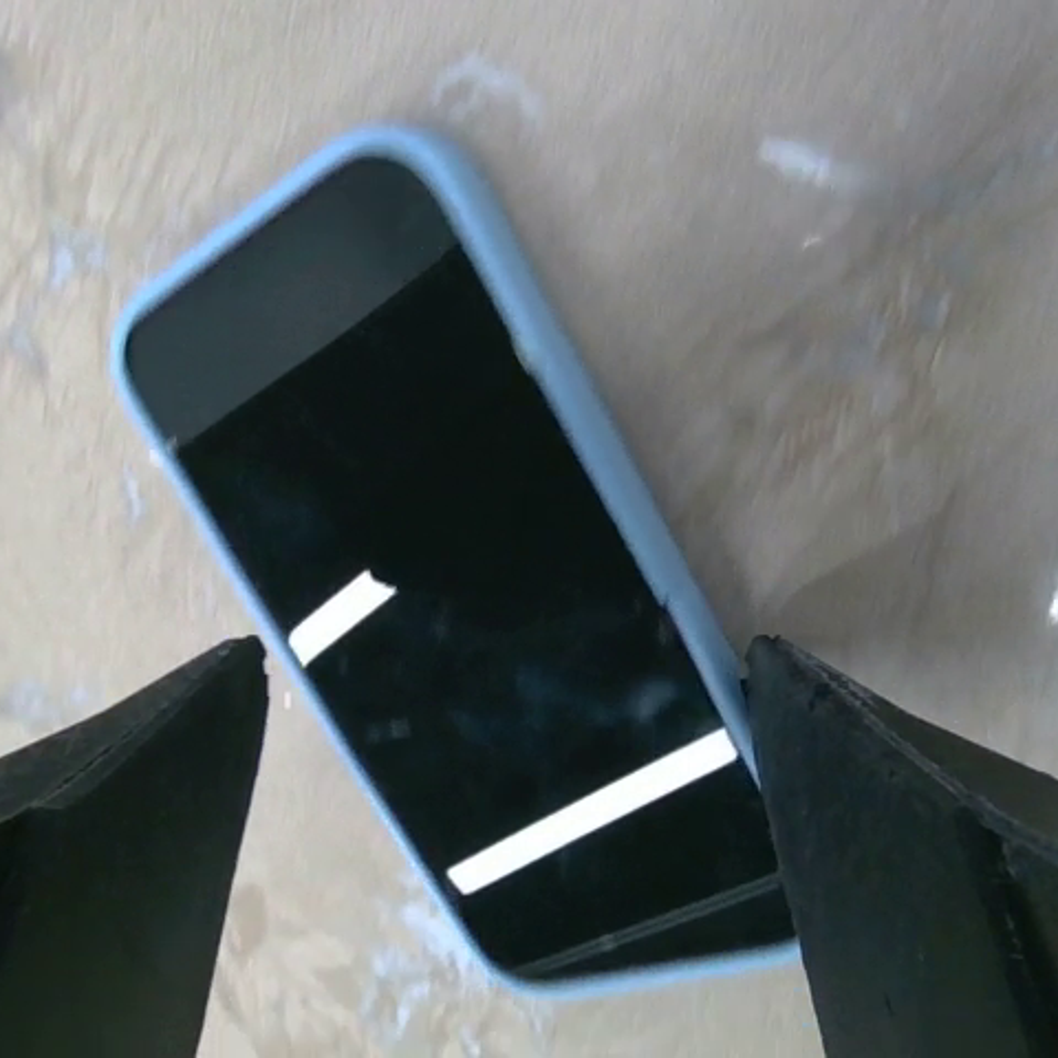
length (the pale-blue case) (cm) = 15.2
